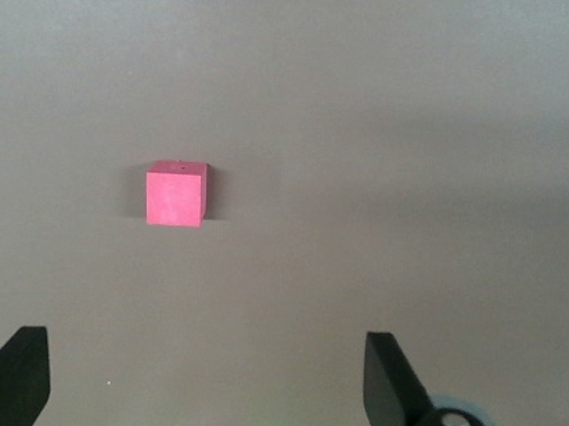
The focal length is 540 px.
Operator: The pinkish-red cube, relative to the gripper: left side or right side?
1. left
2. right
Robot: 1
Operator: How far must the jaws travel forward to reach the level of the pinkish-red cube?
1. 420 millimeters
2. 128 millimeters
3. 71 millimeters
4. 232 millimeters
Robot: 1
